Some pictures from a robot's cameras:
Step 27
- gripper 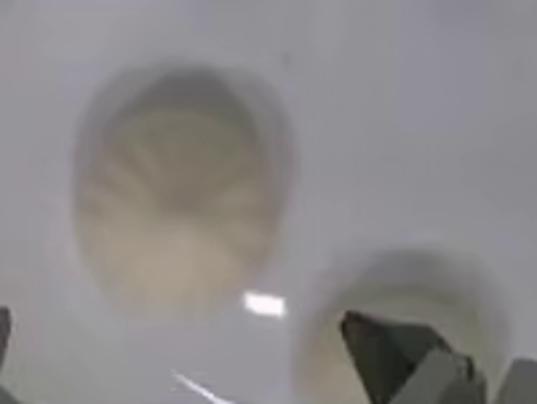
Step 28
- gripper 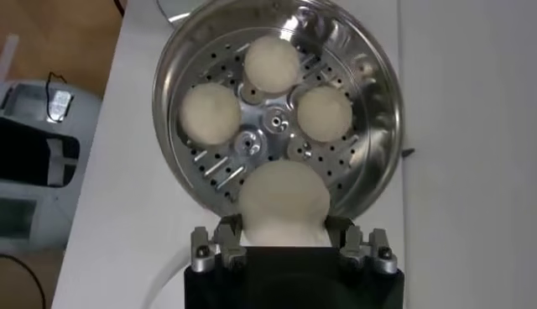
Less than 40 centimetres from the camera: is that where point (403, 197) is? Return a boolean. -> false
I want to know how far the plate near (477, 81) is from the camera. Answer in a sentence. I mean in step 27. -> It's 38.0 centimetres away.
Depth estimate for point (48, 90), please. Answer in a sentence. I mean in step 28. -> The camera is 102.6 centimetres from point (48, 90).
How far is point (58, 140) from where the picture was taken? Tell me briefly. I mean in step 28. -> Approximately 93.5 centimetres.
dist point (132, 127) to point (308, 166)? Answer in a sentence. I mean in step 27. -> I'd say 7.8 centimetres.
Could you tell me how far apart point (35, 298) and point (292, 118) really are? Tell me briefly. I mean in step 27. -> Just about 13.1 centimetres.
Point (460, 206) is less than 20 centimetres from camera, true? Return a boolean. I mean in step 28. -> false
